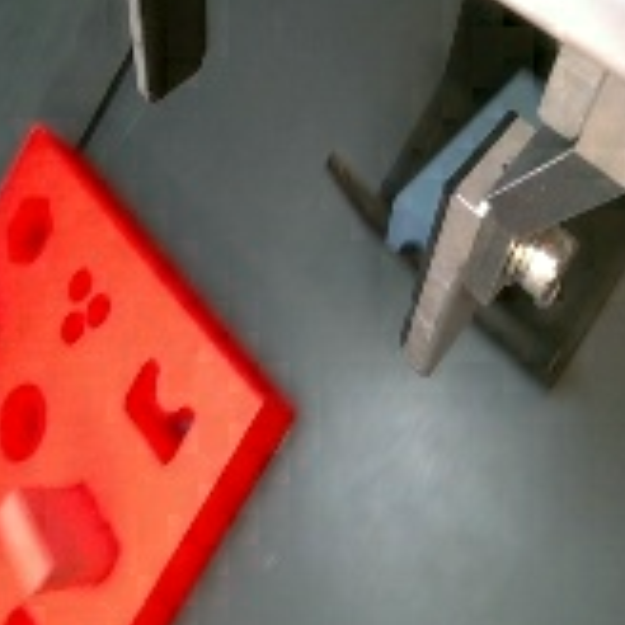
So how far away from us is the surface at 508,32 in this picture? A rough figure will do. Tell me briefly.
The surface at 508,32 lies at roughly 31 centimeters from the camera.

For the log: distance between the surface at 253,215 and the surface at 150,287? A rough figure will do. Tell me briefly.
From the surface at 253,215 to the surface at 150,287 it is 8 centimeters.

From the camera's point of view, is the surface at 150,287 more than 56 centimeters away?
Nope

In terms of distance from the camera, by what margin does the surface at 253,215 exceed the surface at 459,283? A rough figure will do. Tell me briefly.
The surface at 253,215 sits deeper in the scene than the surface at 459,283, by 26 centimeters.

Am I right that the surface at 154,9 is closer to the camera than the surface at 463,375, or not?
Yep

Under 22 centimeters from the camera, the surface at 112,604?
Nope

